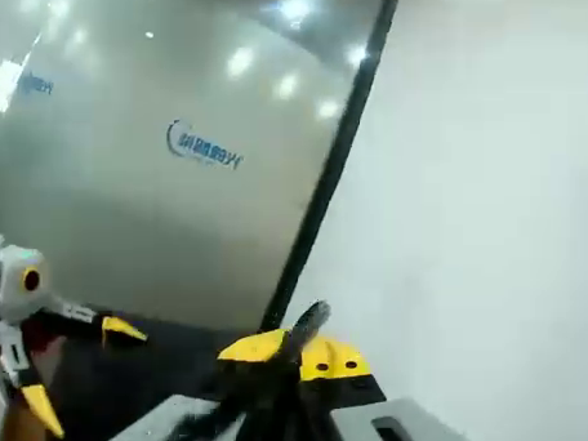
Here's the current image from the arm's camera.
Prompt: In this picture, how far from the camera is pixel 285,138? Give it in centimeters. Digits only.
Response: 88.0

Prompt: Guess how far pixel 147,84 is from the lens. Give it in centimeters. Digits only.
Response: 62.8

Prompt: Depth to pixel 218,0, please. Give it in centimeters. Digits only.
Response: 63.7

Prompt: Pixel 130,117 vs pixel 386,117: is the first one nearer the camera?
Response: Yes.

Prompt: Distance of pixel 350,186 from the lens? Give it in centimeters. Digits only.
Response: 89.6

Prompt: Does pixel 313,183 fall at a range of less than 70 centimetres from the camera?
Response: No.

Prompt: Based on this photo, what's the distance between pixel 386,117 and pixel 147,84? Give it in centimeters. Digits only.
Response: 75.9

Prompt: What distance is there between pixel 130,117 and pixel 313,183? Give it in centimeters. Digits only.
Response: 65.7

